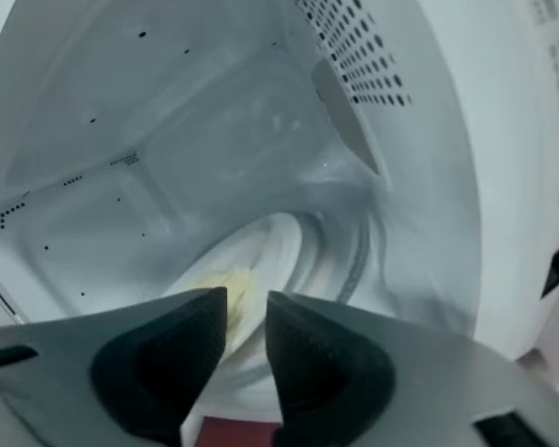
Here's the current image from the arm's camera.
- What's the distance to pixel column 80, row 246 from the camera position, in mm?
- 198 millimetres
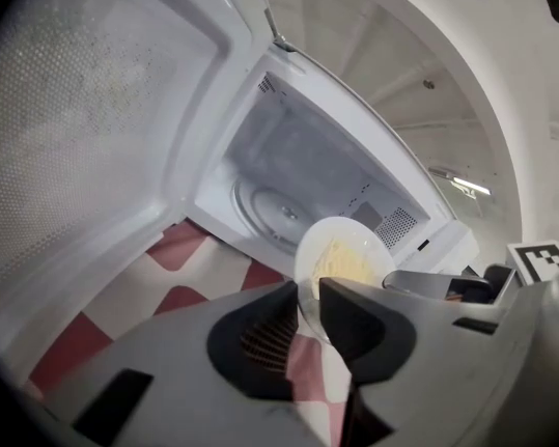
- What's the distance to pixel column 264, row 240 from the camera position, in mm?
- 225 millimetres
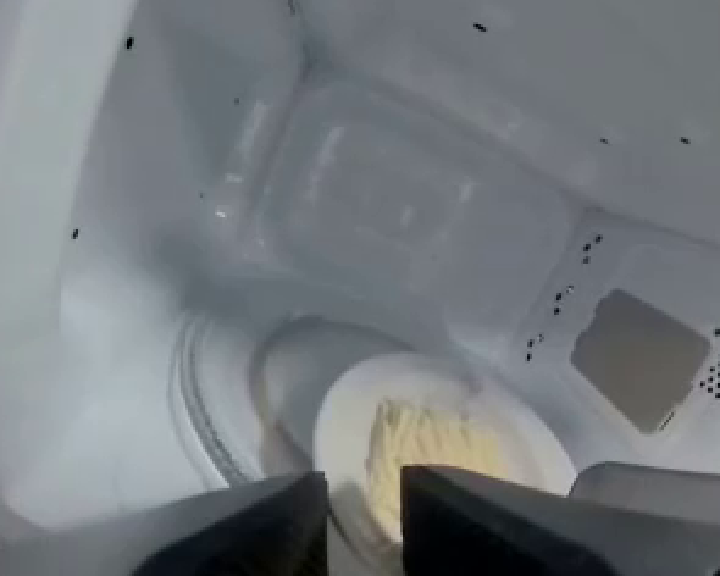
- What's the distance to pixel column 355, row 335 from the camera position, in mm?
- 263 millimetres
